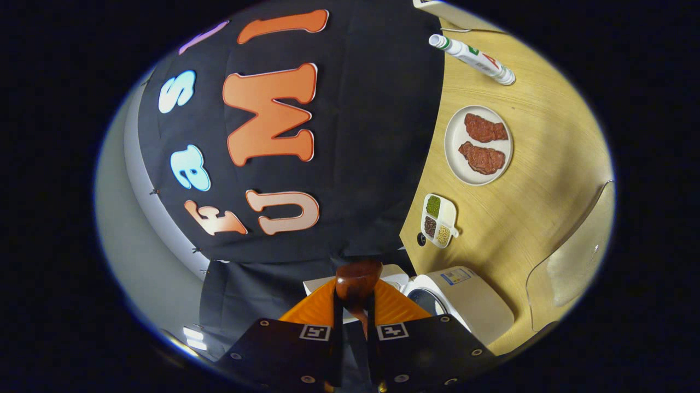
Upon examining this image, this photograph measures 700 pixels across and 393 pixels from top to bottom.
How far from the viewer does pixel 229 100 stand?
1.152 feet

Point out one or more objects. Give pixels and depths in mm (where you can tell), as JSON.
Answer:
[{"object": "spoon", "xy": [359, 278], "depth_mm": 96}, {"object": "cooker", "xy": [464, 305]}, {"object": "clear sheet", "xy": [573, 262]}, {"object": "marker pen", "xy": [472, 55]}]

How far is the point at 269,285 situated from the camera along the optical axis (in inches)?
39.33

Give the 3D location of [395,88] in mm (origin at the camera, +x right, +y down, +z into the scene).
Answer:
(132, -381, 416)

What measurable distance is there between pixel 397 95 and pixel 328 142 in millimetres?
278

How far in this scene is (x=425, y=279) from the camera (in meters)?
0.322

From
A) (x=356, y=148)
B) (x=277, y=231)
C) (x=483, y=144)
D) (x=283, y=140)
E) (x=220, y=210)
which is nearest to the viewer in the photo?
(x=483, y=144)

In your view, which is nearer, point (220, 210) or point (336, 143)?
point (336, 143)

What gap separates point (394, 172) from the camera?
2.187ft

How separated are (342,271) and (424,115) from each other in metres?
0.596

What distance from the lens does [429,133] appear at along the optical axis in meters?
0.546

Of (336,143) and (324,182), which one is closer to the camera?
(336,143)

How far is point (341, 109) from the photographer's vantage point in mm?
456

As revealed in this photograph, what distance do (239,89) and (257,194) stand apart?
1.493ft

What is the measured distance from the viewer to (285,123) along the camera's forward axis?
455 mm

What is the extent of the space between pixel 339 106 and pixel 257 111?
251 mm

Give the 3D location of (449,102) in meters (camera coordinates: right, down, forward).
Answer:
(0.284, -0.323, 0.375)

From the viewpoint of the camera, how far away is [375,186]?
2.329 feet
